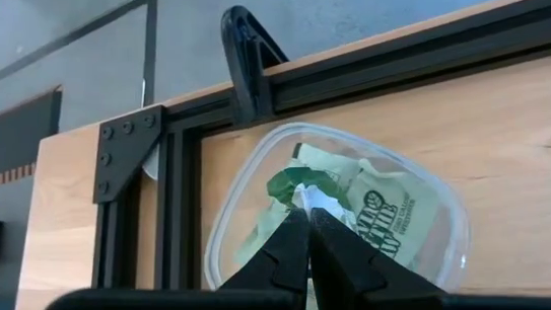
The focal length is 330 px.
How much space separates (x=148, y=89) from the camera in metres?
1.45

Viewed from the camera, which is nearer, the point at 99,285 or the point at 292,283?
the point at 292,283

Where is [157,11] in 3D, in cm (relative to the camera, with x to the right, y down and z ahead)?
(-56.4, -68.6, 156.9)

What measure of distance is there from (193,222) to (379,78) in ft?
0.45

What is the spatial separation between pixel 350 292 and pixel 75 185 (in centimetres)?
28.0

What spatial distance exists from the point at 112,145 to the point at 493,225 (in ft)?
0.76

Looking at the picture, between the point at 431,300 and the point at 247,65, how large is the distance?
17.1cm

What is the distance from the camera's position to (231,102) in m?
0.19

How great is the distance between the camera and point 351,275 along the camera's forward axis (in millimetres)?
63

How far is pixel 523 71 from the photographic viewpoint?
0.16 m

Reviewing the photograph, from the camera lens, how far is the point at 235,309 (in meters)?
0.04

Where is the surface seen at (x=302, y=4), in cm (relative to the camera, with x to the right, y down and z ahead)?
(9.9, -55.4, 122.6)

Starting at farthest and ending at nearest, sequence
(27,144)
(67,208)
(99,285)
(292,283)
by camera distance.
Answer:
1. (27,144)
2. (67,208)
3. (99,285)
4. (292,283)

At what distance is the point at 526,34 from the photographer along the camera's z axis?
5.85 inches

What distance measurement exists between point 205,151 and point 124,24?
5.680 feet

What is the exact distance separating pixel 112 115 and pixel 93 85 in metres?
0.26

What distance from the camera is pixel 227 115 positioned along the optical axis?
0.20 meters

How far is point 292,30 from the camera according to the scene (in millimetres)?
1211

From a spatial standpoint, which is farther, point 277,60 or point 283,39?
point 283,39

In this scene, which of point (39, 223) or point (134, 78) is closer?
point (39, 223)

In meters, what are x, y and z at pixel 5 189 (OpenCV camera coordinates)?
(-1.471, 0.190, 1.722)

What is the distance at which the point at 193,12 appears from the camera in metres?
1.46

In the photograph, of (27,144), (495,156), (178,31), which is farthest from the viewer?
(27,144)
